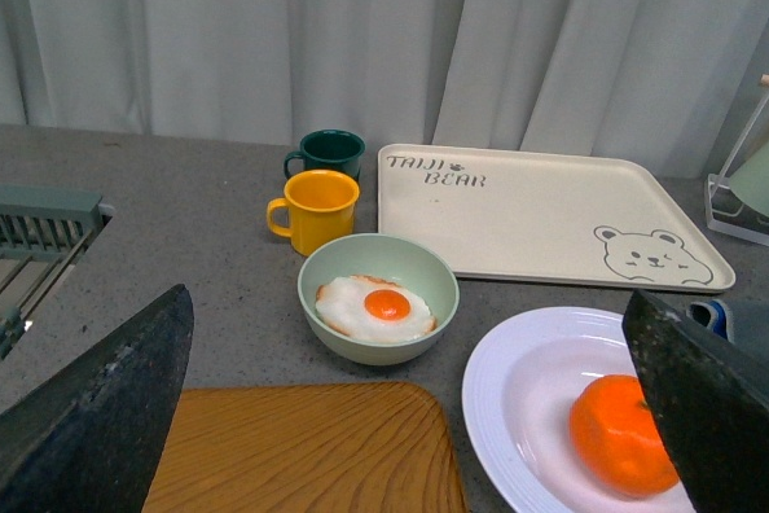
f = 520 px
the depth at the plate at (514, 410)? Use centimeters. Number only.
38.4
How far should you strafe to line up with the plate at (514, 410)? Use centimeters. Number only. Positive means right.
10.8
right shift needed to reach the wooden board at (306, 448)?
No
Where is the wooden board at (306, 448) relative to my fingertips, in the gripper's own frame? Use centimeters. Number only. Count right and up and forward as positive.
-4.5, -25.3, 14.6
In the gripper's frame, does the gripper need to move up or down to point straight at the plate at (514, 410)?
down
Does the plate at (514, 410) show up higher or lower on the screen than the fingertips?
Lower
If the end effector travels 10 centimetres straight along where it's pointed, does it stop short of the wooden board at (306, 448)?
Yes
